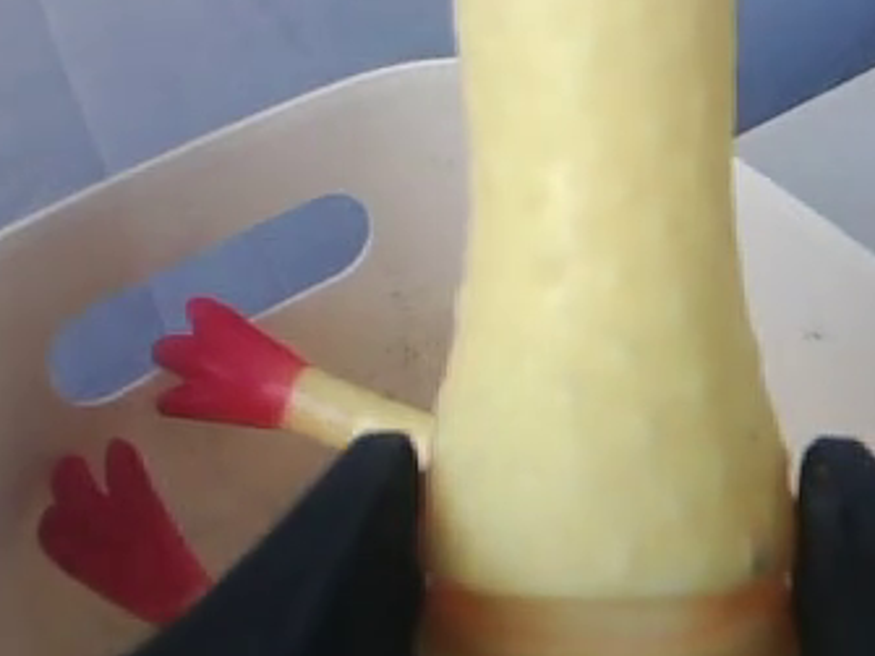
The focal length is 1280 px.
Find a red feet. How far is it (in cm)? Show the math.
Pixel: (113, 539)
Edges: (63, 569), (165, 511)
Size in pixels = sqrt((165 - 63)**2 + (569 - 511)**2) = 117 px
True size ~ 2.5 cm
Distance = focal length * true size / size in pixels = 1280 * 2.5 / 117 = 27.4 cm
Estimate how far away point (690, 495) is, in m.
0.102
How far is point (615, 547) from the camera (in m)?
0.100
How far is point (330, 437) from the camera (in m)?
0.260
